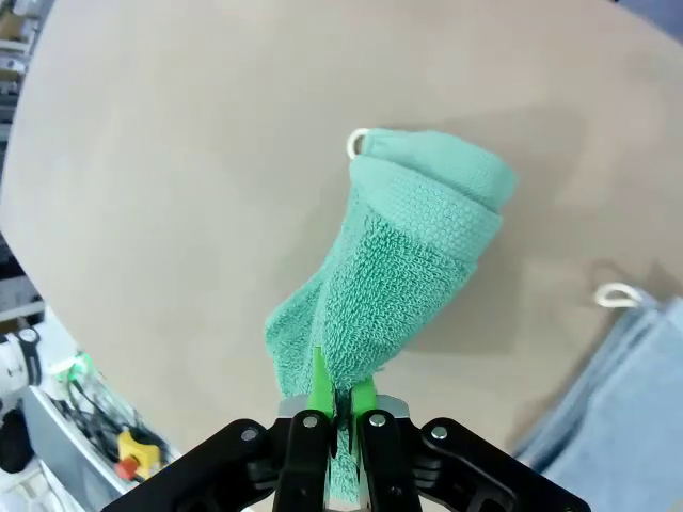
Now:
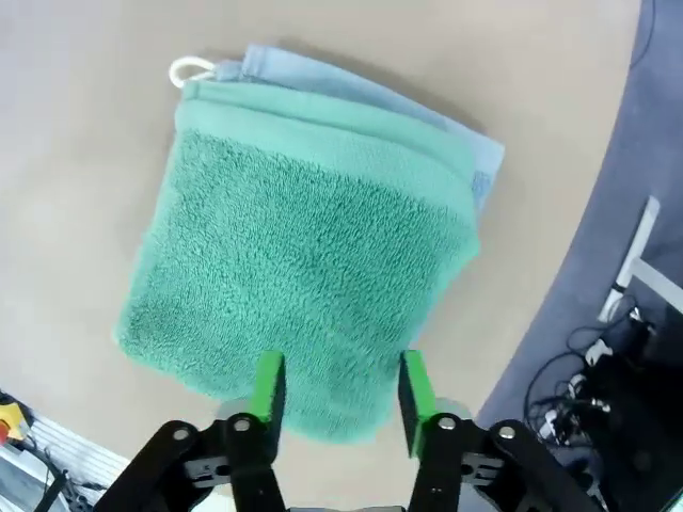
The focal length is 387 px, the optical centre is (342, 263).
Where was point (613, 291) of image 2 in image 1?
out of view
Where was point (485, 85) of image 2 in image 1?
out of view
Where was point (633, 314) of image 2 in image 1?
out of view
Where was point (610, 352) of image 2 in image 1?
out of view
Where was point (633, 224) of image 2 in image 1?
out of view
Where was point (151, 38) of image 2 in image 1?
[578, 233]
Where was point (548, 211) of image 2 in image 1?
out of view
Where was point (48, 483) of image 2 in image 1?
out of view
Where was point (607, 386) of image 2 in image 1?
out of view
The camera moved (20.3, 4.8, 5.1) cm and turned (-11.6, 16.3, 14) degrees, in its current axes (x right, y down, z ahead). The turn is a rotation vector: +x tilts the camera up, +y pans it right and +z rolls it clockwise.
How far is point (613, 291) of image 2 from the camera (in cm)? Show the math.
Match in image 1: out of view, so can't triangulate
Estimated depth ≈ 116.8 cm
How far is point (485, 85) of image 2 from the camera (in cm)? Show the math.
Match in image 1: out of view, so can't triangulate
Estimated depth ≈ 20.7 cm
